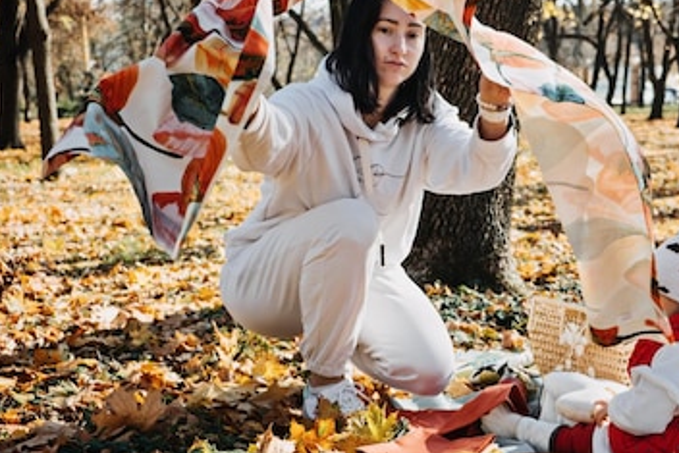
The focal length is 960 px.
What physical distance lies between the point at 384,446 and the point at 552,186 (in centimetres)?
106

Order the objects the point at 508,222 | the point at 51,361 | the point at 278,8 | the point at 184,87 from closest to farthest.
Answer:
1. the point at 184,87
2. the point at 278,8
3. the point at 51,361
4. the point at 508,222

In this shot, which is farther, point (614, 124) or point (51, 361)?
point (51, 361)

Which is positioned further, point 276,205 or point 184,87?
point 276,205

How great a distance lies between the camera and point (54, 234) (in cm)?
860

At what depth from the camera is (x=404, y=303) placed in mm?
3802

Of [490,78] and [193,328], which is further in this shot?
[193,328]

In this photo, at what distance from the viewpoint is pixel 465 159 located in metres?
3.67

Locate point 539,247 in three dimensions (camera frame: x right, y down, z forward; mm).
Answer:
(1574, 167, 7428)

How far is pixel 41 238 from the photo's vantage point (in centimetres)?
831

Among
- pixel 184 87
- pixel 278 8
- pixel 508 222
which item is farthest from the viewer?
pixel 508 222

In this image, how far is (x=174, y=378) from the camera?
4318mm

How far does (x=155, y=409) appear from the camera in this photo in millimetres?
3654

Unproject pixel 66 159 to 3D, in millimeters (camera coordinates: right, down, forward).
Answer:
(-782, -194, 2856)

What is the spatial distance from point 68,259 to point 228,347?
10.0 feet

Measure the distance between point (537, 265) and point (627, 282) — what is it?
359cm

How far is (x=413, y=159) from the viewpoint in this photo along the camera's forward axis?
384 centimetres

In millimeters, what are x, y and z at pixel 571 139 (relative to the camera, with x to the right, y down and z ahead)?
(793, -297, 3210)

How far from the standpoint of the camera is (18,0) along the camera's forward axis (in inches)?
711

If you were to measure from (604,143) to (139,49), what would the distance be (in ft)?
149

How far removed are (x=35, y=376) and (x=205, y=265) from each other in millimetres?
2855

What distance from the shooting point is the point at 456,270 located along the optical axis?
5.57 meters

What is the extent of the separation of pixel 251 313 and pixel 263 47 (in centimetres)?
143
